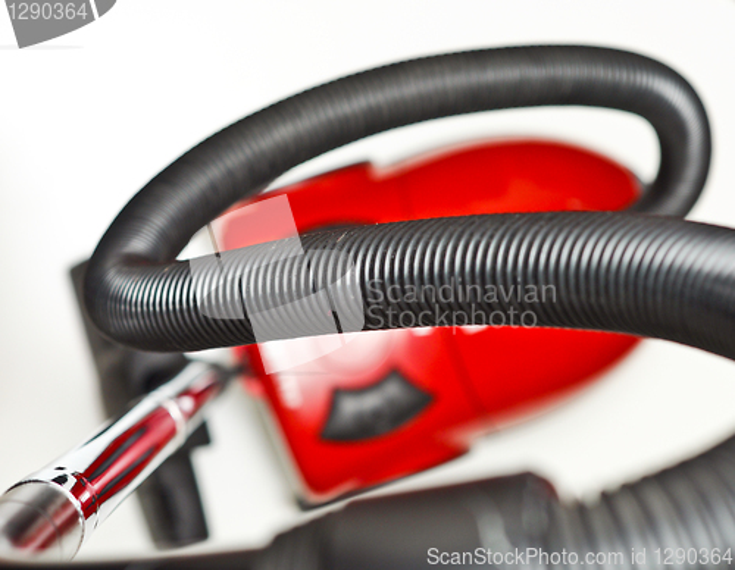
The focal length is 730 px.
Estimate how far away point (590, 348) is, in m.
0.54
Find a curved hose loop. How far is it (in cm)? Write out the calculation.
Position in the image: (337, 121)
Edges: (90, 266), (672, 72)
Apparent span = sqrt((672 - 90)^2 + (266 - 72)^2) = 613 px
Physical span ≈ 36.0 cm
Depth = focal length * physical span / apparent span = 730 * 36.0 / 613 = 42.9 cm
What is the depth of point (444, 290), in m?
0.31
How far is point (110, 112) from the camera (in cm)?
50.1
